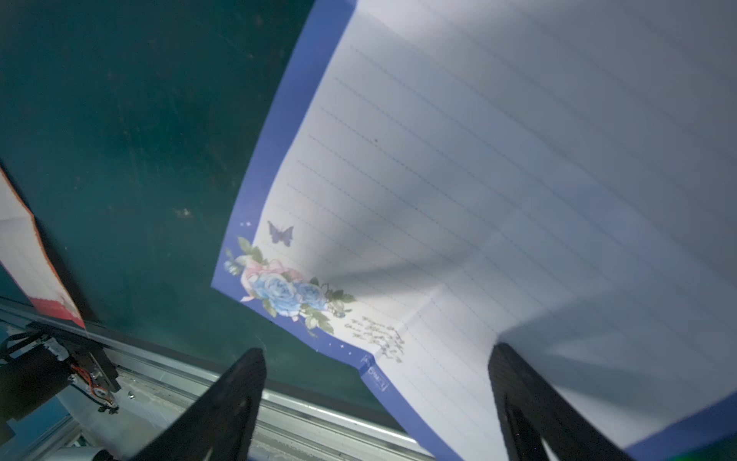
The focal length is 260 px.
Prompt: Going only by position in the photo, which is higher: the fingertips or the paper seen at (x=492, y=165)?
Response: The paper seen at (x=492, y=165)

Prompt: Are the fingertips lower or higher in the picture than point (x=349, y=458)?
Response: Higher

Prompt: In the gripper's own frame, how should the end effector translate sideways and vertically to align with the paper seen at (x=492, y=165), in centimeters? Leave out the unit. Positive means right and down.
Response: (3.6, -6.6)

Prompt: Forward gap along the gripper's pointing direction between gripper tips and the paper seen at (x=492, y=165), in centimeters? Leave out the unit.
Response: 1.3

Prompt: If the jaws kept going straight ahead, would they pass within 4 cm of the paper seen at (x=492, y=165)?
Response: No

